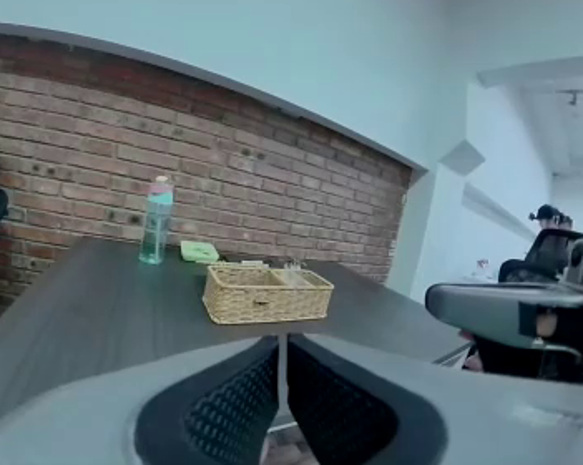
1. Is the separation between pixel (163, 148) and the camera under 200 cm? (Y/N)
Y
2. Quick one: depth of pixel (221, 208)? Measure in centimetres.
approx. 102.5 cm
3. Which is farther from the spot the photo was taken from, pixel (196, 311) or pixel (180, 29)?
pixel (180, 29)
4. So how far is pixel (163, 148) from pixel (196, 311)? Measure in centimetres.
approx. 65.5 cm
